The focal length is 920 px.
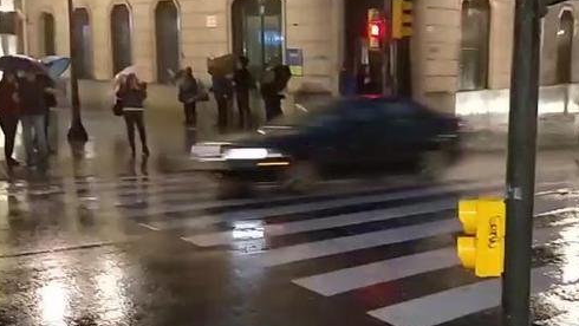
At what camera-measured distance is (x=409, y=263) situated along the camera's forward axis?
966 cm

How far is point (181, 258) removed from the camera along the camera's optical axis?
400 inches

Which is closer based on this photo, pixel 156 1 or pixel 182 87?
pixel 182 87

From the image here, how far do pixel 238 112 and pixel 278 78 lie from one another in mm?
3508

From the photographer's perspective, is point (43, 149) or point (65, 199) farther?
point (43, 149)

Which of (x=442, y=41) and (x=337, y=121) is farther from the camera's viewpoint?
(x=442, y=41)

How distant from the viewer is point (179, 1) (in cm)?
3185

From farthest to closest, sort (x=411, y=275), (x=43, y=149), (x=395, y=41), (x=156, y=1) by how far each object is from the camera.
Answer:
(x=156, y=1) > (x=395, y=41) > (x=43, y=149) > (x=411, y=275)

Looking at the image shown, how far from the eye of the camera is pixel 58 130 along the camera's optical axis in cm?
2658

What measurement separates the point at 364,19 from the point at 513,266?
24294 mm

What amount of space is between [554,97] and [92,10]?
702 inches

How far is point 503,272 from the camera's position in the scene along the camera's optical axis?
12.9 ft

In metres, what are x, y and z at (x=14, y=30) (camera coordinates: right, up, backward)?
(-11.59, 5.61, -40.53)

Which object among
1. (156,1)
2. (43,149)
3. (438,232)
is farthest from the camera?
(156,1)

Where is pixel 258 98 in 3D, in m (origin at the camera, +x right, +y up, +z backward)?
(-0.97, 2.03, -29.42)

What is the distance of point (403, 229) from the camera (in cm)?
1157

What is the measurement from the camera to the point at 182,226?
1206 cm

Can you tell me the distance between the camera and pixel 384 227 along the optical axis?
11.8 meters

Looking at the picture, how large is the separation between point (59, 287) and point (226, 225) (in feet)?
11.3

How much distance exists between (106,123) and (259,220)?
1768cm

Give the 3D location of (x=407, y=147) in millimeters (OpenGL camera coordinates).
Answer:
(2080, 286, -16164)

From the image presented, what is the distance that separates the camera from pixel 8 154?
1870 centimetres

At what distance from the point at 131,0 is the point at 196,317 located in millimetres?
27357
